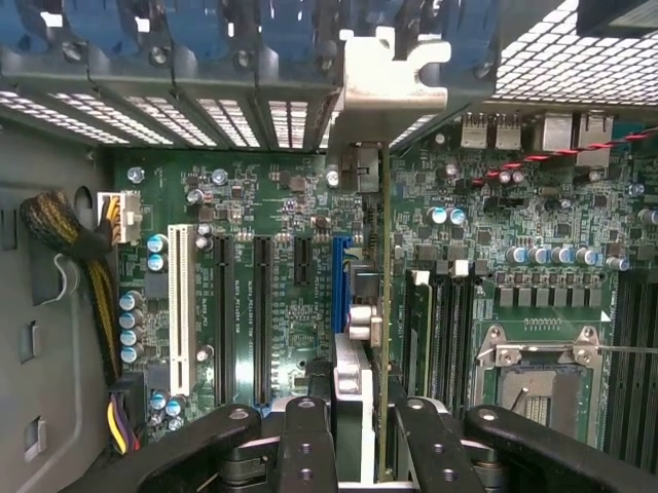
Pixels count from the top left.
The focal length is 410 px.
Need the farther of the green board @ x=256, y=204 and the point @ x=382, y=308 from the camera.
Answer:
The green board.
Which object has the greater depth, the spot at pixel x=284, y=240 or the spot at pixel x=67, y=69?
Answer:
The spot at pixel x=284, y=240.
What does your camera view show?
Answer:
Your black gripper is holding an upright card with a metal bracket over a green motherboard inside a grey computer case.
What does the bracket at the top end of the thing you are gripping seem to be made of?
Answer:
It seems to be made of metal.
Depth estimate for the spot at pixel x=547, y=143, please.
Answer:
19.1 centimeters.
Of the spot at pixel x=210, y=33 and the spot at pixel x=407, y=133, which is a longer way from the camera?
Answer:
The spot at pixel x=407, y=133.
